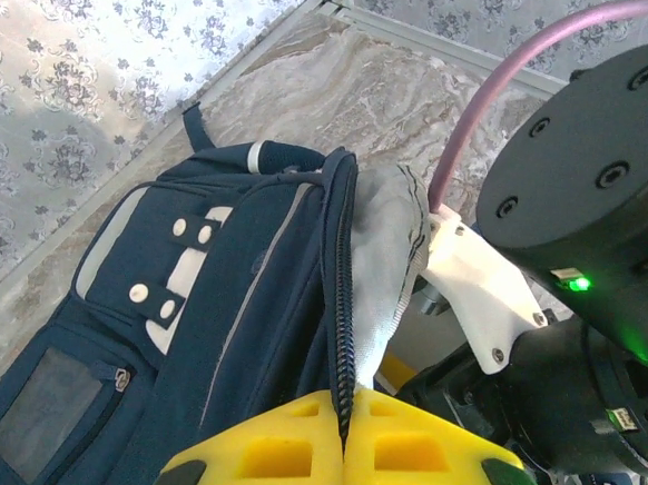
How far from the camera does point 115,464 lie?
11.80 inches

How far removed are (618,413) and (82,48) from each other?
527 millimetres

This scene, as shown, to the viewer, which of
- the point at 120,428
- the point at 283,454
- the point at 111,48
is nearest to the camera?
the point at 283,454

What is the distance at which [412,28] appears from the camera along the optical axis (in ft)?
1.94

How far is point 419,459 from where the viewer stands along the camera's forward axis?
0.07 metres

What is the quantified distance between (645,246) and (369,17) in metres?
0.60

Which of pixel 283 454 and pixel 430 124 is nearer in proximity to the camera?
pixel 283 454

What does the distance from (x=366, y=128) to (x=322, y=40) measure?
0.551 feet

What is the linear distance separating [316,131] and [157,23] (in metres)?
0.22

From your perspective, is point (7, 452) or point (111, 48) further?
point (111, 48)

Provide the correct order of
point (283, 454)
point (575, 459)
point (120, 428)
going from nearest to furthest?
point (283, 454), point (575, 459), point (120, 428)

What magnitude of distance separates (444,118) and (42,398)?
1.482 ft

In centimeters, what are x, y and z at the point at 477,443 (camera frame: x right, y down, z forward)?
(2.3, 3.1, 6.6)

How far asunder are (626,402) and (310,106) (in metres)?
0.46

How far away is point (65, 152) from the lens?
482 mm

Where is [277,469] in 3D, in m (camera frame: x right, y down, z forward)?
(-0.008, 0.038, 0.071)

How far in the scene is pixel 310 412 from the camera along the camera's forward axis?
8.0 centimetres

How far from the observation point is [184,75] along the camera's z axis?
54.6 cm

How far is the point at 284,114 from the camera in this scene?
518 mm

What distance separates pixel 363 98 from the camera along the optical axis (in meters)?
0.51

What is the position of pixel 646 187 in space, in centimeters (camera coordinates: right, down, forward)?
(5.7, -1.0, 7.6)

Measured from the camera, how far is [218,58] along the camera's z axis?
1.875ft

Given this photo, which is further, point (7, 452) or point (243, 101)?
point (243, 101)
